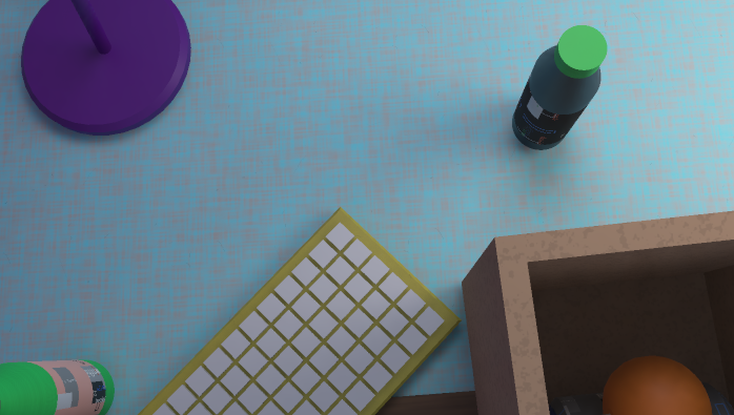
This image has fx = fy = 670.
**Question:** From the camera, how far is the surface at (406, 369)?
**Answer:** It's about 503 mm away.

**Question:** For this photo, is the surface at (6, 38) or the surface at (665, 395) closer to the camera?
**Answer:** The surface at (665, 395) is nearer the lens.

**Question:** What's the depth of the bottle near (559, 87) in this frame?
**Answer:** Close to 437 mm.

**Question:** The surface at (12, 410) or the surface at (70, 81), which one's closer?
**Answer:** The surface at (12, 410).

**Question:** Please report the distance between the lens and the surface at (471, 292).
**Answer:** Approximately 453 mm.

**Question:** What's the camera depth reading for the surface at (395, 362)?
**Answer:** It's roughly 501 mm from the lens.

**Question:** how far apart the surface at (406, 369) and the surface at (70, 81)
**Answer:** Approximately 364 mm.

**Question:** dist the bottle near (559, 87) to the surface at (665, 395)?
**Answer:** Looks like 200 mm.

